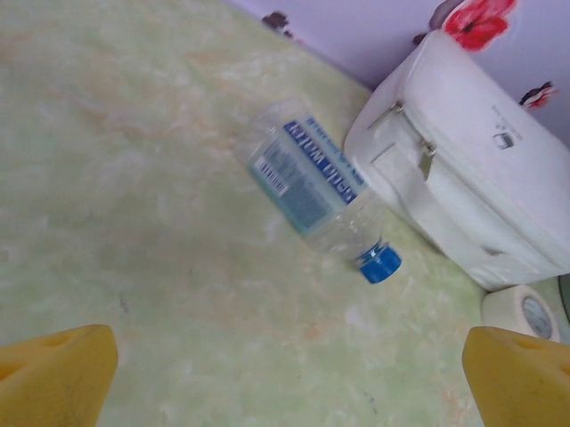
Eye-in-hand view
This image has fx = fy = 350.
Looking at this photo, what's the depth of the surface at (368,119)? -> about 34.3 centimeters
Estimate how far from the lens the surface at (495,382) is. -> about 8.0 centimeters
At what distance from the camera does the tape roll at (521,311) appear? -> about 33.6 centimeters
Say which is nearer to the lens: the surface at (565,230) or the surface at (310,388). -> the surface at (310,388)
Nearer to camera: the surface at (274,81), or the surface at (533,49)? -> the surface at (274,81)
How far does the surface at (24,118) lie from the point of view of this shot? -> about 22.6 centimeters
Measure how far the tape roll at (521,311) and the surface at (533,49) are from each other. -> about 32.3 centimeters
